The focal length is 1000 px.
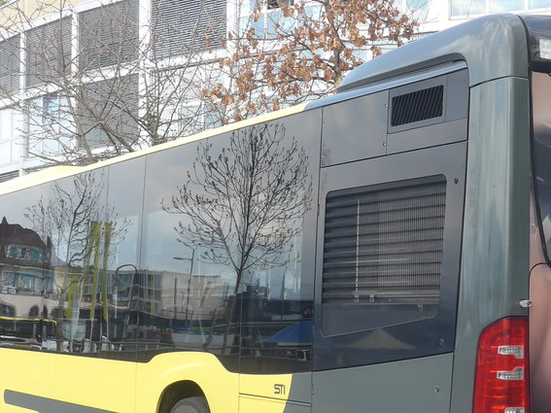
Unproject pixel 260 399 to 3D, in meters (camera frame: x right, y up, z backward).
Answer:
(-0.10, -1.26, -6.51)

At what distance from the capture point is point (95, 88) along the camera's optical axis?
65.5 ft

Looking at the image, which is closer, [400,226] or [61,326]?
[400,226]

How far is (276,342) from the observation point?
21.1 ft

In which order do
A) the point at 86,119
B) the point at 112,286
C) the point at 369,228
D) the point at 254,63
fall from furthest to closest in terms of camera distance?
1. the point at 86,119
2. the point at 254,63
3. the point at 112,286
4. the point at 369,228

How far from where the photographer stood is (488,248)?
4.88 meters

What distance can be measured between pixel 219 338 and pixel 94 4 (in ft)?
78.5

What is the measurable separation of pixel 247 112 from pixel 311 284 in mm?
8937

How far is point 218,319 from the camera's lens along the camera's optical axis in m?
7.14

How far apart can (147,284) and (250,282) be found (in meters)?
1.69

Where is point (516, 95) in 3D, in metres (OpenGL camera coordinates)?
(1.20, 0.56, -4.96)

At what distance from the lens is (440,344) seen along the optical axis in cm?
507

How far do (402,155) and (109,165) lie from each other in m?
4.23

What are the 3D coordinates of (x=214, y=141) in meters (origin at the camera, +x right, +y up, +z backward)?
(-0.44, 0.48, -7.54)

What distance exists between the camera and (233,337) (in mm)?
6906

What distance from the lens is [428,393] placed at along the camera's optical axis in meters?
5.11

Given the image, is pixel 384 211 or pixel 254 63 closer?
pixel 384 211

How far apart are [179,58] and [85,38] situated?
2330 mm

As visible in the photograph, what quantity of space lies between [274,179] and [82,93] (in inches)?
525

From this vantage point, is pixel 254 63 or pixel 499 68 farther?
pixel 254 63

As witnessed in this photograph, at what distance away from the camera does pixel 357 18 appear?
14.0m

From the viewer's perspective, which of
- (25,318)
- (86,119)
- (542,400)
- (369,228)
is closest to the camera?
(542,400)

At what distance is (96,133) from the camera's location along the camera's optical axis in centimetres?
2505
